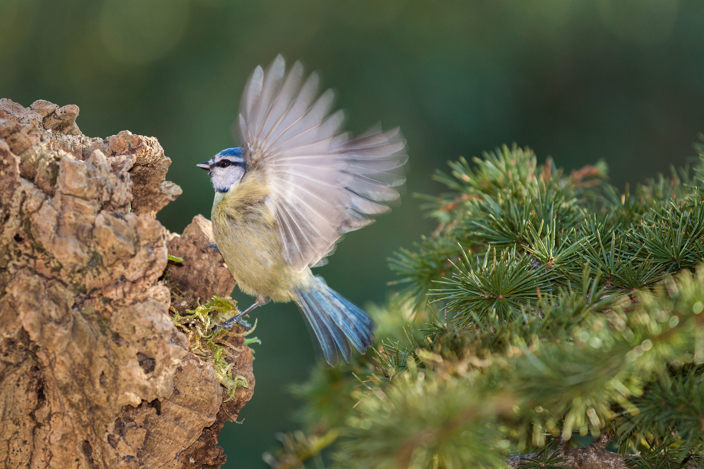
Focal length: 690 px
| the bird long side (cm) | 14 |
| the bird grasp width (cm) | 8 |
